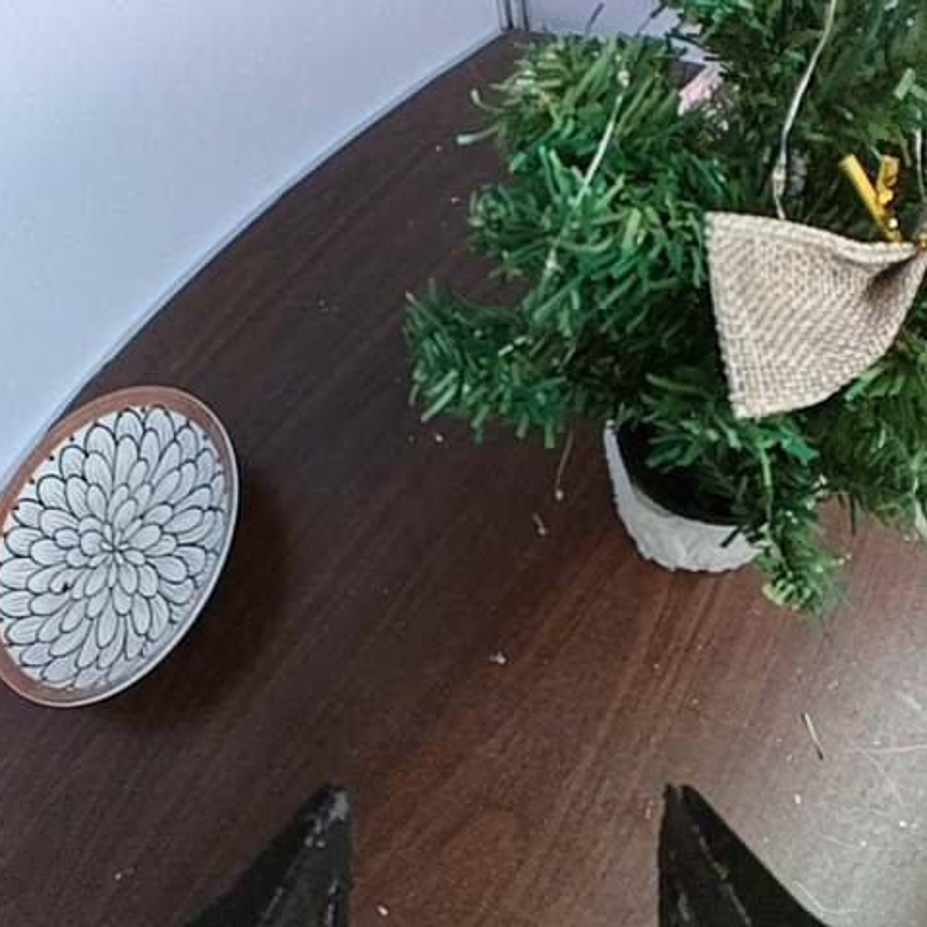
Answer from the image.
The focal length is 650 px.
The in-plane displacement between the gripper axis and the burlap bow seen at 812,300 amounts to 60 mm to the right and 72 mm up.
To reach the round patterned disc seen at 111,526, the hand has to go left.
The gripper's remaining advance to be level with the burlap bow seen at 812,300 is 57 mm.
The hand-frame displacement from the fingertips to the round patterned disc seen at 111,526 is 249 mm to the left, 86 mm down and 250 mm forward.
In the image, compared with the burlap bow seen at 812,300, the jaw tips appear lower.
